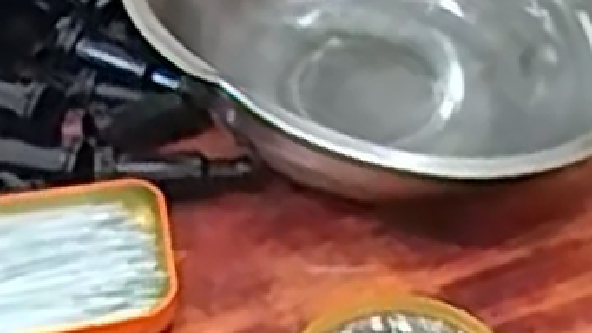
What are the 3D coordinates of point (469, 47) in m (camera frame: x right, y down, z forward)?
(0.080, -0.055, 0.631)

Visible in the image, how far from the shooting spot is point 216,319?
52.8 centimetres

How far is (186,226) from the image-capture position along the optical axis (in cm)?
55.8

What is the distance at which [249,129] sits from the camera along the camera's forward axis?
57.6 centimetres

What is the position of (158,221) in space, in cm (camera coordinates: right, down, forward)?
(-5.4, 2.2, 54.6)

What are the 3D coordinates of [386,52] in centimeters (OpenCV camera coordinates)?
(4.1, -5.1, 61.8)

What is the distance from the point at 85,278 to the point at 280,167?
96 millimetres

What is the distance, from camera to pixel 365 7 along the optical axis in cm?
63.9

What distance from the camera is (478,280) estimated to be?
54.0cm

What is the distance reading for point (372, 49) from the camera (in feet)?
2.027

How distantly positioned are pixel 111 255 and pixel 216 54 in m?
0.134

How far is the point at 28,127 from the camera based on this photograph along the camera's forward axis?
23.21 inches

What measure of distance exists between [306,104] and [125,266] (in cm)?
12.0

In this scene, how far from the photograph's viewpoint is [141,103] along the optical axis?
597mm

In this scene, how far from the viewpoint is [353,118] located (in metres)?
0.606
